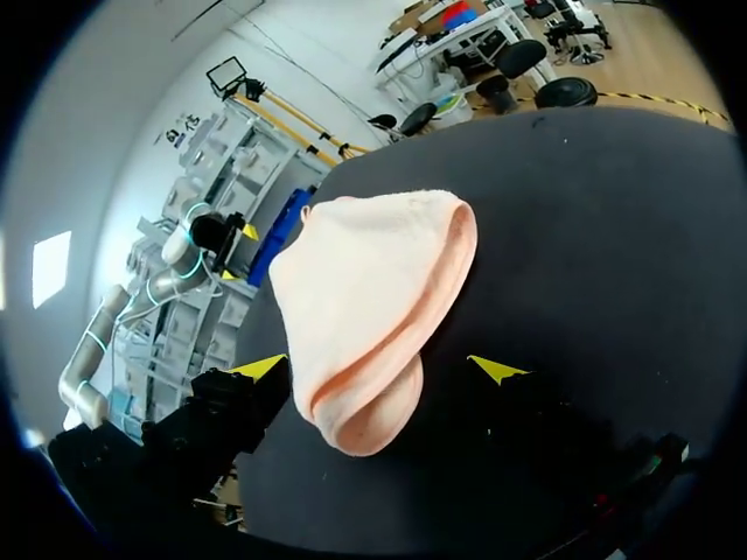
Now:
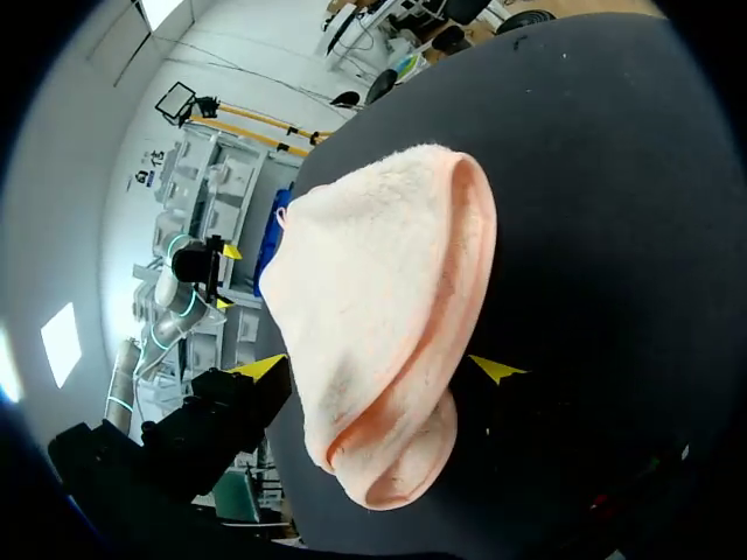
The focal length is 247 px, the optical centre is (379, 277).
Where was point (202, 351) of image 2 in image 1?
[182, 321]
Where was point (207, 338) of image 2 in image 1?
[190, 310]
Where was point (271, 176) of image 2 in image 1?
[293, 174]
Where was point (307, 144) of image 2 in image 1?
[335, 152]
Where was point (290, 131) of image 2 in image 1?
[323, 136]
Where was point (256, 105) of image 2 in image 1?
[298, 102]
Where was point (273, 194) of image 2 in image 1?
[290, 191]
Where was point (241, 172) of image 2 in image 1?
[267, 161]
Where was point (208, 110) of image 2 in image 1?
[253, 92]
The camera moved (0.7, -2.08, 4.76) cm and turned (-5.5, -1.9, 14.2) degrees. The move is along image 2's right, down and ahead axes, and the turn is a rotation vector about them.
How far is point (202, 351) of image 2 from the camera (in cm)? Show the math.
In image 1: (182, 321)
Lens distortion: too large to triangulate
Depth ≈ 180.3 cm
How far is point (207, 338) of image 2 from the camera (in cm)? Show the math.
In image 1: (190, 310)
Lens distortion: too large to triangulate
Depth ≈ 181.4 cm
